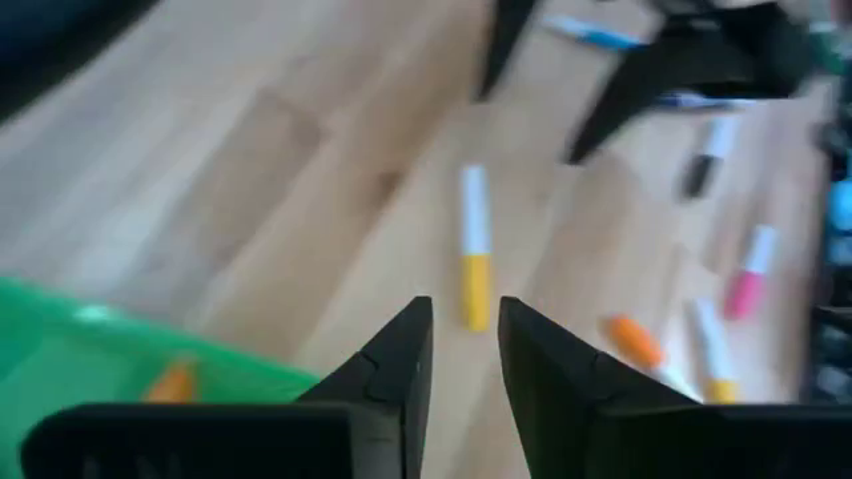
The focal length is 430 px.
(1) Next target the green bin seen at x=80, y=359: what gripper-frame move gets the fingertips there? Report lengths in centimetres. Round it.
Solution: left by 14, down by 4, forward by 3
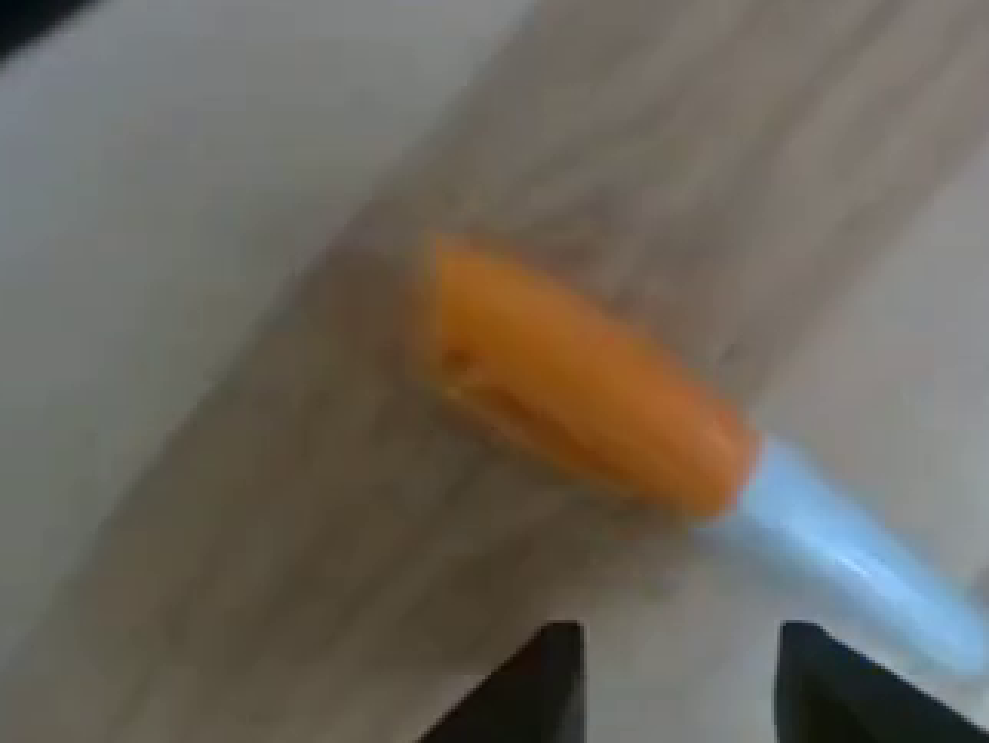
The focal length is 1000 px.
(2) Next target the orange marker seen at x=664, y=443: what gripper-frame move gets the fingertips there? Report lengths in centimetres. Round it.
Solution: left by 0, up by 3, back by 0
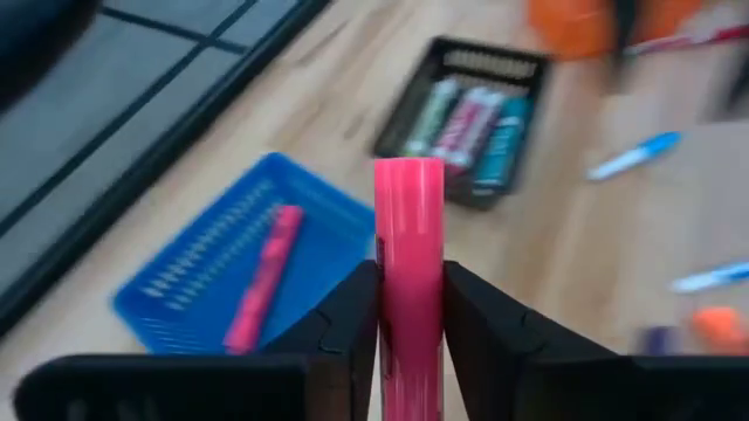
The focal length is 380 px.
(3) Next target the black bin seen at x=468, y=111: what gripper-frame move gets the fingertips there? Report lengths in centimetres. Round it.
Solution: right by 7, up by 3, forward by 26
